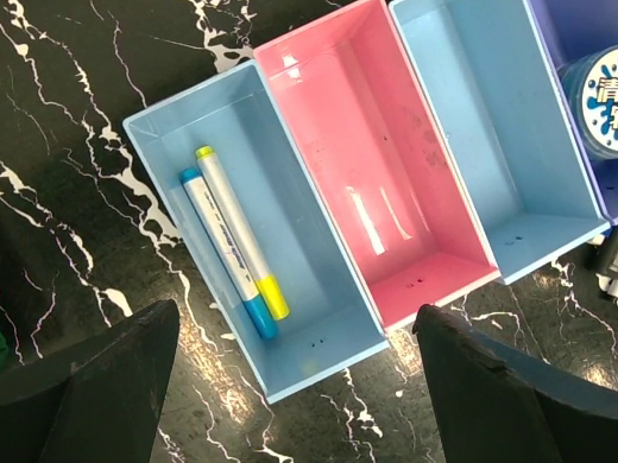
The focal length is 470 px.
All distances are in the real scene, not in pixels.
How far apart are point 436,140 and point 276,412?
216 mm

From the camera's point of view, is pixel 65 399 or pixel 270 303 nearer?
pixel 65 399

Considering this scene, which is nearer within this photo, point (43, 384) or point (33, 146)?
point (43, 384)

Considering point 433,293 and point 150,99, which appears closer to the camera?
point 433,293

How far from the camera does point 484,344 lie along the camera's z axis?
10.5 cm

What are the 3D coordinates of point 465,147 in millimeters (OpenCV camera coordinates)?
(111, -59, 331)

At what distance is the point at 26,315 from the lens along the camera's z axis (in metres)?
0.296

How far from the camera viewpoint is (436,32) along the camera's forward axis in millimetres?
321

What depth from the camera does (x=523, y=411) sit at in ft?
0.260

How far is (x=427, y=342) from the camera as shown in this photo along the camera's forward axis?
5.52 inches

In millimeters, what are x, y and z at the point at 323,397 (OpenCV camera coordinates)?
(11, 121, 333)

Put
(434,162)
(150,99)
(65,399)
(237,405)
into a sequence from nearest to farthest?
(65,399)
(434,162)
(150,99)
(237,405)

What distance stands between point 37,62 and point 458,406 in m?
0.306

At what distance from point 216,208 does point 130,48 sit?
114 millimetres

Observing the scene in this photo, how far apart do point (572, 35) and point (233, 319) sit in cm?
30.0

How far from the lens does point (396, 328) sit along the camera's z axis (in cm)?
25.7

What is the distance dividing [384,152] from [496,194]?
8.9 centimetres

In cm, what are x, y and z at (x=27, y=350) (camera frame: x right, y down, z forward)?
(-18.5, 7.9, 29.8)

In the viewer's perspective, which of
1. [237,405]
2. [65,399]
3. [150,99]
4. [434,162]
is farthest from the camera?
[237,405]

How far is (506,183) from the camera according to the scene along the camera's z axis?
0.338m

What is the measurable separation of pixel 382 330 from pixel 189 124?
177 millimetres

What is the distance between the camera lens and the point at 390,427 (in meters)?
0.344

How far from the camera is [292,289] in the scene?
31.8 cm
